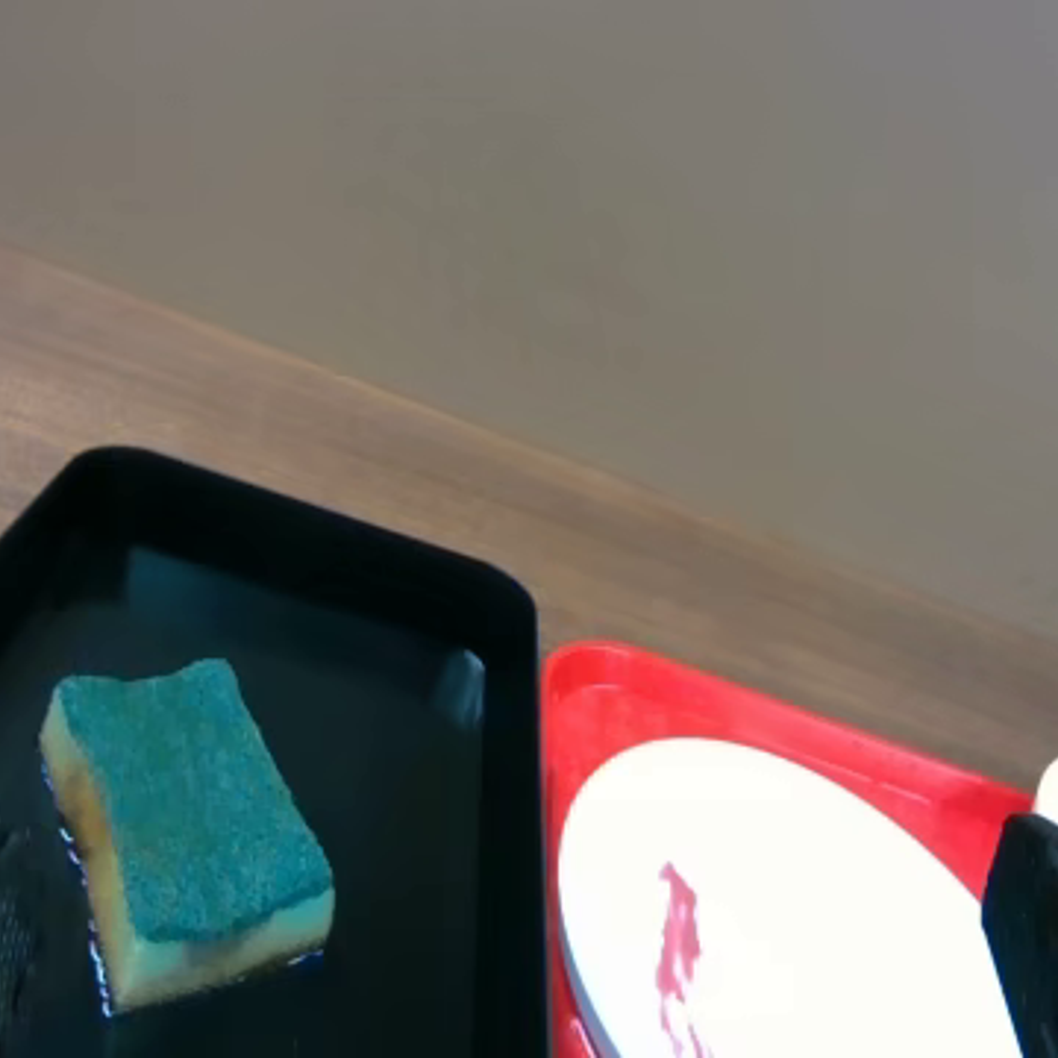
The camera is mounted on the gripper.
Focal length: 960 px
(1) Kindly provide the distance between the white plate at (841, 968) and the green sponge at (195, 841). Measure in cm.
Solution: approx 23.0 cm
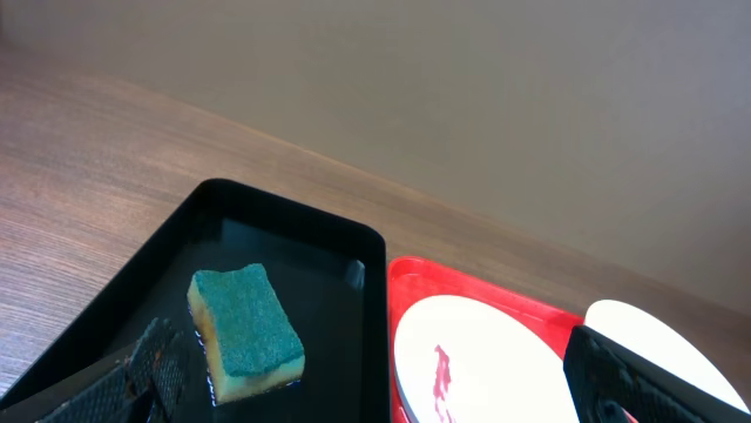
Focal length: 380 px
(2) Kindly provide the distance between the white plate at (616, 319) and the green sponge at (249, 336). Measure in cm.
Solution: approx 43.5 cm
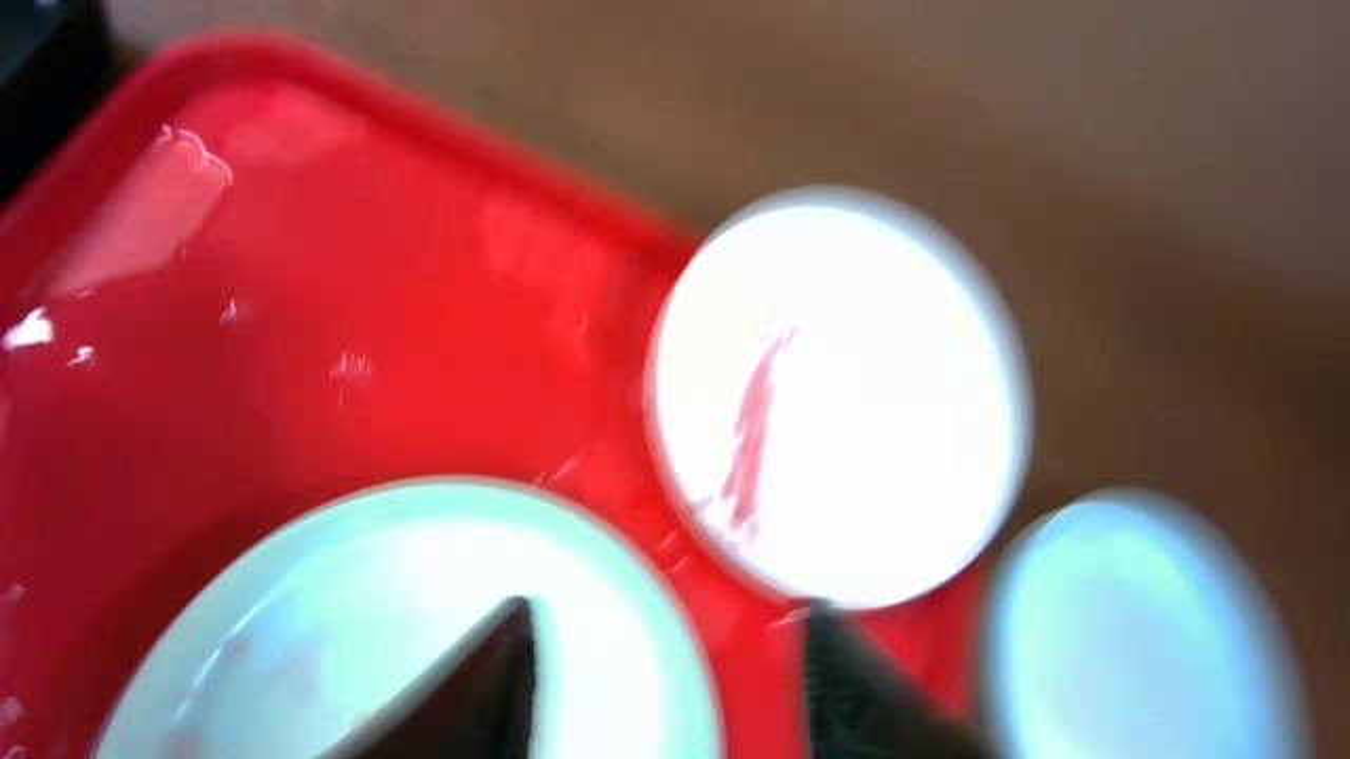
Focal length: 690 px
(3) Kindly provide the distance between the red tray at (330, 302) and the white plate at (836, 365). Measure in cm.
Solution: approx 22.3 cm
